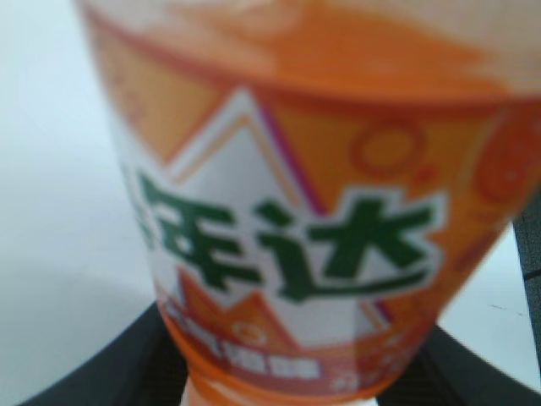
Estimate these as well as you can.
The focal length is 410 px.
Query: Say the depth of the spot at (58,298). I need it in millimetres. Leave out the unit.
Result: 182
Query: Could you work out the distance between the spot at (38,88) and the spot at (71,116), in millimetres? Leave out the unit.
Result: 33
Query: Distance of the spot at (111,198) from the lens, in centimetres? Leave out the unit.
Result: 21.6
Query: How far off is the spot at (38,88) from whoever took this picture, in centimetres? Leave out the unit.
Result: 25.9
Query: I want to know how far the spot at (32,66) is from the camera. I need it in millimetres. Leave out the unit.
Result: 267
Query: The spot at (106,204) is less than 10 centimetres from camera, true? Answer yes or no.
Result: no
